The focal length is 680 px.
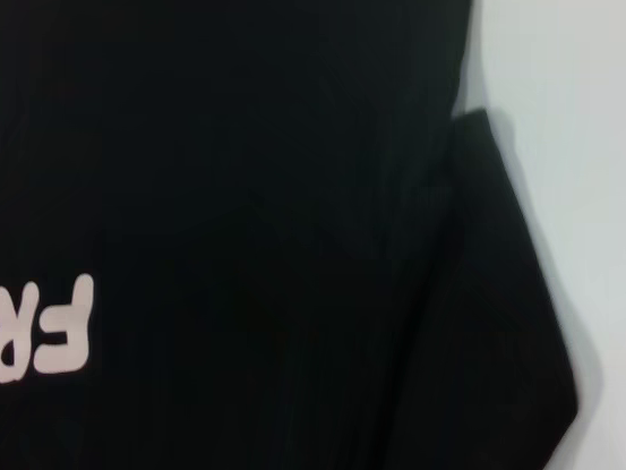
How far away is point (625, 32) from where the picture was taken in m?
0.252

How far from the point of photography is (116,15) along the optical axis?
400 millimetres

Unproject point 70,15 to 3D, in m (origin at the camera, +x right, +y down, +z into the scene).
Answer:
(-0.146, -0.132, 0.421)

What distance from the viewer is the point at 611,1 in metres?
0.258

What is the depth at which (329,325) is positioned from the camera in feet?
0.891

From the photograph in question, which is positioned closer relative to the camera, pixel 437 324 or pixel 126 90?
pixel 437 324

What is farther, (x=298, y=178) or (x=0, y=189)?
(x=0, y=189)

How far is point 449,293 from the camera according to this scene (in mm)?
251

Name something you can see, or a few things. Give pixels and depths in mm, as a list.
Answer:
- folded sleeve [500, 343]: 237 mm
- lettering [24, 335]: 351 mm

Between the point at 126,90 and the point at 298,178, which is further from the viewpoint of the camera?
the point at 126,90

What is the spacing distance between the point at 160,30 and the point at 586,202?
0.247m

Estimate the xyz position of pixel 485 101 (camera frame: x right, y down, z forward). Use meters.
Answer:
(0.068, -0.053, 0.270)

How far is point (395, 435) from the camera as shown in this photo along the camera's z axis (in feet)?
0.805

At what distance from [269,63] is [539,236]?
0.517 ft

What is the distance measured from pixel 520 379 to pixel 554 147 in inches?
3.36

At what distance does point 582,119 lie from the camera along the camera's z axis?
249mm

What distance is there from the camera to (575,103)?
25.2 cm

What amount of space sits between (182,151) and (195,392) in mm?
120
